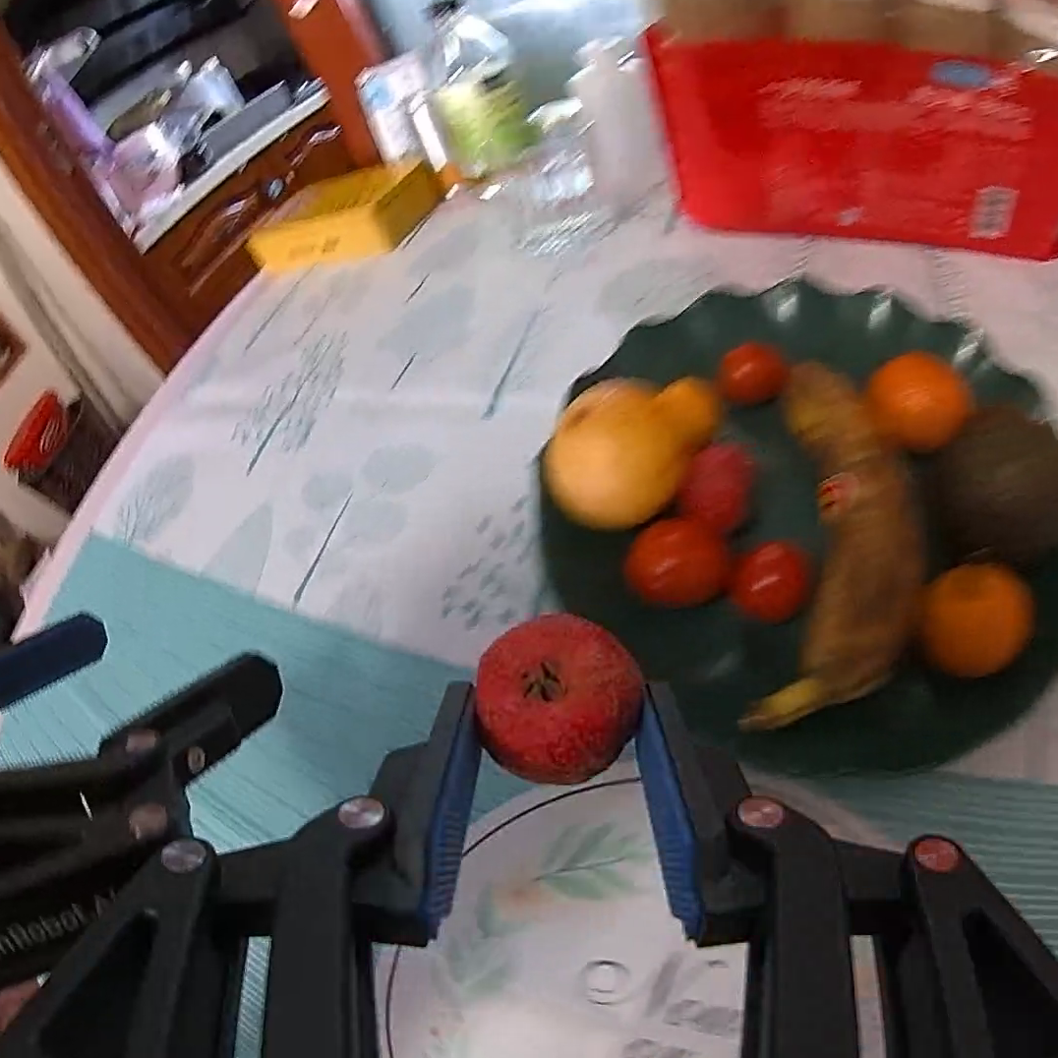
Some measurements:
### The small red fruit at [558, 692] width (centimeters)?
I'd estimate 3 cm.

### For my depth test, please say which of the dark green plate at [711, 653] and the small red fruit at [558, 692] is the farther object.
It would be the dark green plate.

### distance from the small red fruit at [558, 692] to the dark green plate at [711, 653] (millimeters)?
My estimate is 116 mm.

